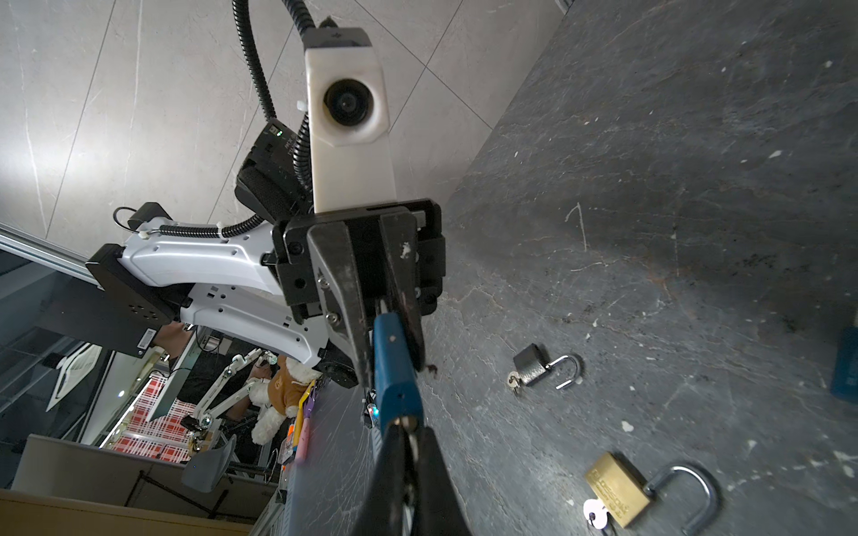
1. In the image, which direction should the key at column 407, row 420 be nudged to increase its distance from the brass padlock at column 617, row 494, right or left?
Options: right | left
left
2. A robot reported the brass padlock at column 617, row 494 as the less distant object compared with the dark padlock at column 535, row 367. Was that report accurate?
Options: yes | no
yes
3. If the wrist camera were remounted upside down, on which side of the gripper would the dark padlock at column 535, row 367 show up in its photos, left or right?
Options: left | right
left
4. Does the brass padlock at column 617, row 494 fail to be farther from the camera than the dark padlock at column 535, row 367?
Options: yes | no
yes
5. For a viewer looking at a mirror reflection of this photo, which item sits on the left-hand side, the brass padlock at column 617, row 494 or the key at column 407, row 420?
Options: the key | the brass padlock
the brass padlock
